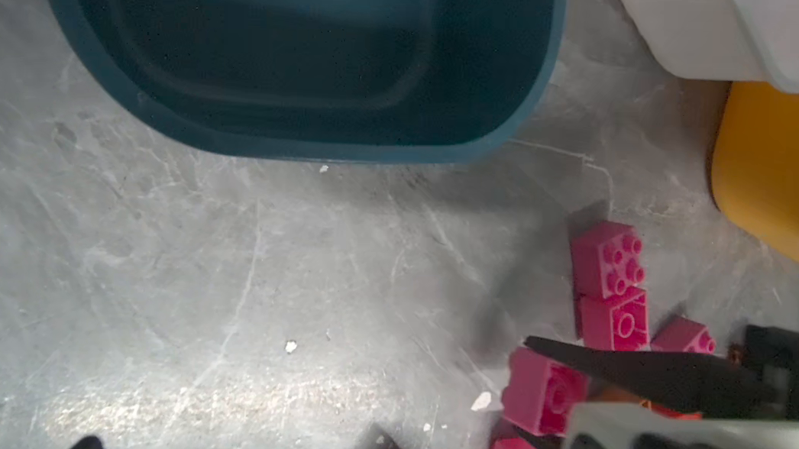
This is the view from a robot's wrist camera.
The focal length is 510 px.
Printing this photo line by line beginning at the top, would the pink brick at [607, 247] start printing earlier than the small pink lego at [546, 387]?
Yes

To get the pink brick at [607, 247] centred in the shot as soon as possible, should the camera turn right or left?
Right

